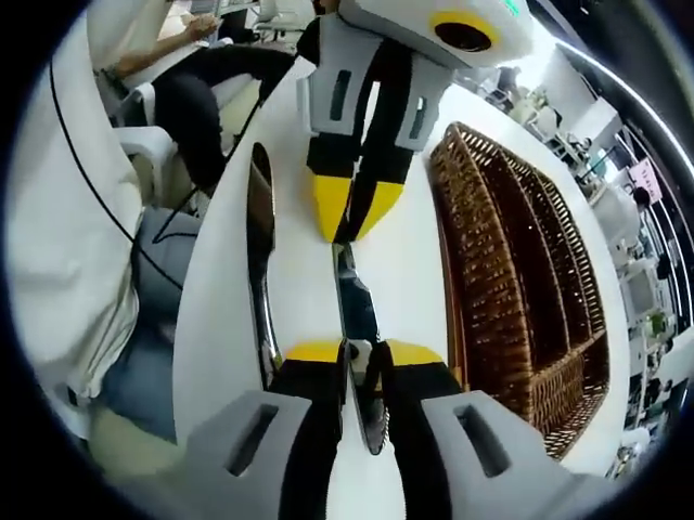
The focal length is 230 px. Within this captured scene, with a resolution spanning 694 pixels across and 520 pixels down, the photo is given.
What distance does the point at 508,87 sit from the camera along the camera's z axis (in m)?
2.49

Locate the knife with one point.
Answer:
(354, 298)

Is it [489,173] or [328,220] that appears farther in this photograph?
[489,173]

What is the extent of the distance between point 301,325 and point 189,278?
0.07m

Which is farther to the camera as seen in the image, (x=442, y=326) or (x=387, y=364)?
(x=442, y=326)

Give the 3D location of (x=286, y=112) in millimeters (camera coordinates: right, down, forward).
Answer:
(-76, -138, 209)

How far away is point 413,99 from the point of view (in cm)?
10.9

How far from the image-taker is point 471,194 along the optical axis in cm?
17.0

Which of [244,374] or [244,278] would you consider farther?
[244,278]

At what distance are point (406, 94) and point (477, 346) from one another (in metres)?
0.17

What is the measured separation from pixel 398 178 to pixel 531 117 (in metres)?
3.78

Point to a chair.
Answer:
(151, 152)

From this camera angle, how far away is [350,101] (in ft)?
0.32

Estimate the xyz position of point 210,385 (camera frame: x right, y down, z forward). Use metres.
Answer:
(-0.078, 0.076, 0.086)

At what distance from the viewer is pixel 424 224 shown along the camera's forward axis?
0.19 m

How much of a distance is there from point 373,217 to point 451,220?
8.6 cm

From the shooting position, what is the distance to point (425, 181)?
0.716ft

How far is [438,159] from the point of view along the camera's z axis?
8.72 inches

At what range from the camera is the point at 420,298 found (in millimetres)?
153
